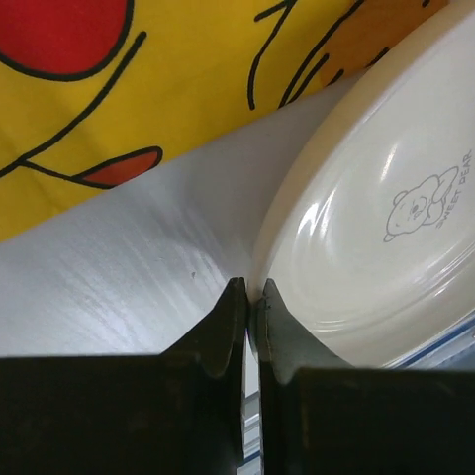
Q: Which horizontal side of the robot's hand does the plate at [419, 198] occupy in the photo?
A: right
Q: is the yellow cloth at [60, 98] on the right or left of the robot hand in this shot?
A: left
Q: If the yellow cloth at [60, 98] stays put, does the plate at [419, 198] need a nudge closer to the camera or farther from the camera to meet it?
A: closer
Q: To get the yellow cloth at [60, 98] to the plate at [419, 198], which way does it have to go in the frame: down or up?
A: down
